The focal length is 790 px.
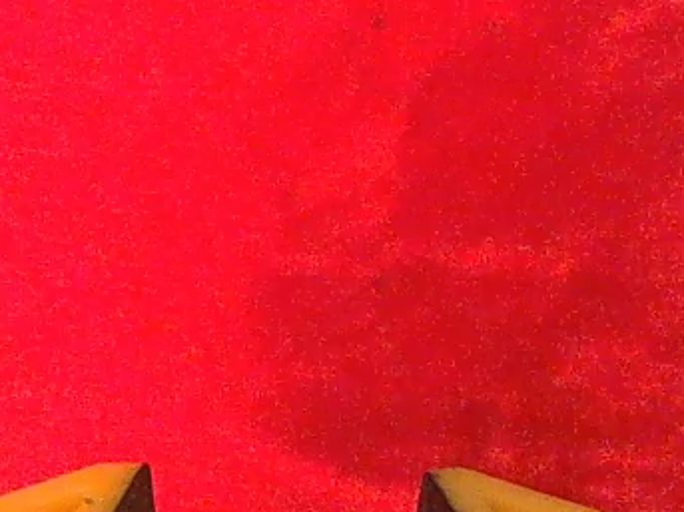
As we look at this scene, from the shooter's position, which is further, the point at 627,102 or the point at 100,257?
the point at 100,257

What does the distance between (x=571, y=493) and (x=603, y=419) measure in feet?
0.034

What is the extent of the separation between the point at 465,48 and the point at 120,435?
0.076 m

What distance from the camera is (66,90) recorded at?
0.104 m

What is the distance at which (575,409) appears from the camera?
9.1cm

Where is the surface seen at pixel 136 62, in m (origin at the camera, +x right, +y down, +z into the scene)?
(-0.027, -0.025, 0.099)

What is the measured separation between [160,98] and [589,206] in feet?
0.176

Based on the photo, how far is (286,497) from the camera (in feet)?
0.357

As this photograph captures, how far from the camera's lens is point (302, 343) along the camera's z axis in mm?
101

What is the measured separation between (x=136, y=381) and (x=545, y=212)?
0.063 meters

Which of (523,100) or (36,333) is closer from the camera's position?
(523,100)

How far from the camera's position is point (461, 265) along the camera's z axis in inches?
3.57

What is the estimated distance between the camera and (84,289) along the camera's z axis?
113 millimetres

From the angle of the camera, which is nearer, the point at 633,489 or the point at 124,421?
the point at 633,489

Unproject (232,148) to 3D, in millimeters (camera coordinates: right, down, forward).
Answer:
(-14, -14, 97)

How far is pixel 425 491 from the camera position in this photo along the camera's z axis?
92 mm

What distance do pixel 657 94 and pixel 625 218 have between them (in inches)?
0.50

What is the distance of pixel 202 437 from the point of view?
0.366ft

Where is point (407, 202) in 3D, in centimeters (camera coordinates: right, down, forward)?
(0.7, -0.6, 9.1)

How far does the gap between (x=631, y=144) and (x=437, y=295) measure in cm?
2.7

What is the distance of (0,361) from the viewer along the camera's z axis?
12.3cm
